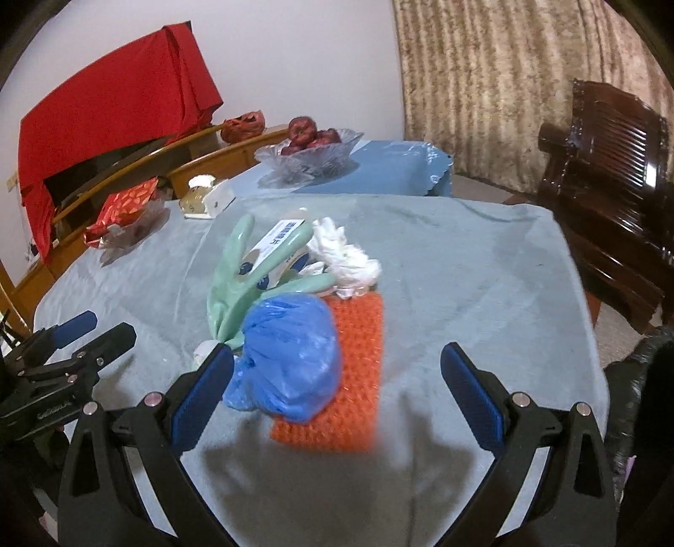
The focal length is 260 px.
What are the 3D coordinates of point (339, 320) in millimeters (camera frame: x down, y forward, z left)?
(36, 207, -1)

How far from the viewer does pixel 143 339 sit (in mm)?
242

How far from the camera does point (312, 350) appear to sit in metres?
0.136

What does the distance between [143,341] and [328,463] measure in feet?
0.836

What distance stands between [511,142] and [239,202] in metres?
1.921

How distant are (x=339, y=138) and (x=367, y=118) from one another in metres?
1.649

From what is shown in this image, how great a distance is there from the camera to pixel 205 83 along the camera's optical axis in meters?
0.878

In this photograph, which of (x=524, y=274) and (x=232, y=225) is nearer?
(x=524, y=274)

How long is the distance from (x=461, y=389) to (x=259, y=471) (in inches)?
5.59

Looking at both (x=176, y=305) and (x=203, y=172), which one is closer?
(x=176, y=305)

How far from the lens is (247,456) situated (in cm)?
14.0

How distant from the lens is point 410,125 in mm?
2065

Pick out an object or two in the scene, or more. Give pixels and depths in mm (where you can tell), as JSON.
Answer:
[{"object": "orange knitted mat", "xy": [350, 379], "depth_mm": 163}, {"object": "small carton", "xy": [279, 236]}, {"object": "desk", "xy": [485, 269], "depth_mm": 242}, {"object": "blue plastic bag", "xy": [291, 358], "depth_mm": 136}, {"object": "glass fruit bowl", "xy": [312, 156]}]

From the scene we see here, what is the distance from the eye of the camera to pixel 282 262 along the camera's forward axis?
190 millimetres

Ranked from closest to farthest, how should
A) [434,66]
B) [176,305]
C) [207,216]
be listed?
[176,305] < [207,216] < [434,66]

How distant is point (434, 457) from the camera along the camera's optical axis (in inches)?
4.90

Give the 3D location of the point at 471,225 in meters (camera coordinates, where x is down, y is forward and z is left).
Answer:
(-0.065, 0.299, -0.172)

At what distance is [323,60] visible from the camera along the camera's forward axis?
1412mm
